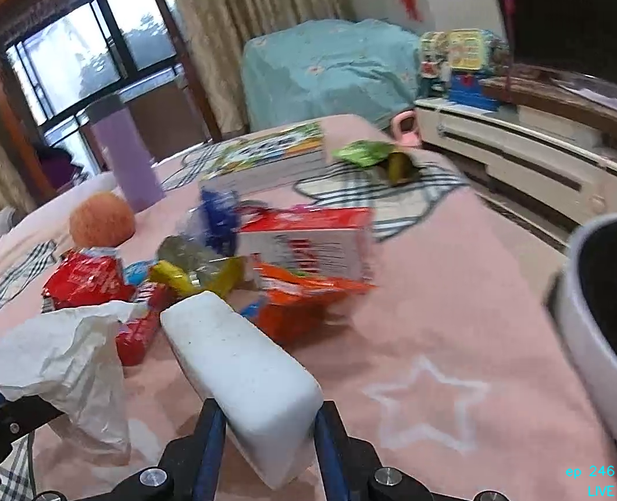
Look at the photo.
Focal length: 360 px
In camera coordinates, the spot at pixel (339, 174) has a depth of 40.6 centimeters.
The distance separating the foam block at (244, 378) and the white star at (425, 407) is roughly 8.9 centimeters.
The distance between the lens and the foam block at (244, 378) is 10.6 centimeters.
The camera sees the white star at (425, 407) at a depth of 14.6 centimeters.
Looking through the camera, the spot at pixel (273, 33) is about 205.0 centimeters away.
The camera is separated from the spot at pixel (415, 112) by 157.8 centimeters.
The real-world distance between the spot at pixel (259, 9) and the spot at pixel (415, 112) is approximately 136.2 centimeters.
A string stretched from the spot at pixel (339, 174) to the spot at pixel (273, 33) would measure 214.3 centimeters.
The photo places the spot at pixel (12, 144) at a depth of 186.4 centimeters.
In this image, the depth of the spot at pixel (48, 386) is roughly 9.3 centimeters.
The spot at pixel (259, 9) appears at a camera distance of 204.3 centimeters.
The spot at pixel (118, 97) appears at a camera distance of 45.8 centimeters.
